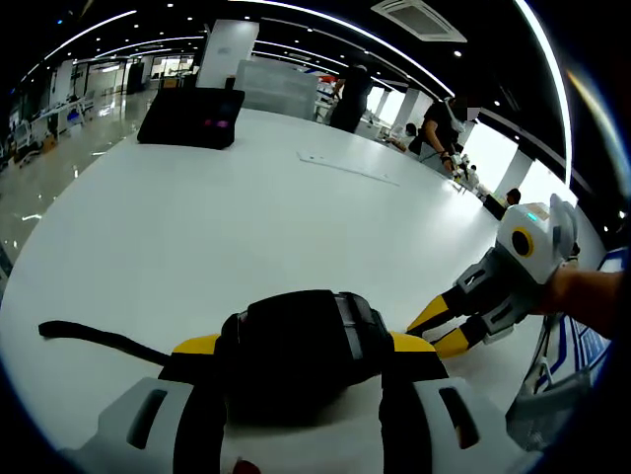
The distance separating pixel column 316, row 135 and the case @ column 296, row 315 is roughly 73 centimetres.
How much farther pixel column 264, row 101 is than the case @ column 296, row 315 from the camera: 76 centimetres.
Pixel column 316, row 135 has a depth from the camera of 69 centimetres.
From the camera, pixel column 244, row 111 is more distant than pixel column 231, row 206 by 51 centimetres.
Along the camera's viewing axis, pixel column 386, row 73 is 436 centimetres out.
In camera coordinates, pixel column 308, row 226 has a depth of 27 centimetres.
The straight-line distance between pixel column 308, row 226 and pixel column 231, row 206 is 10 centimetres.
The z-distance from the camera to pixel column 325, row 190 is 36 centimetres.
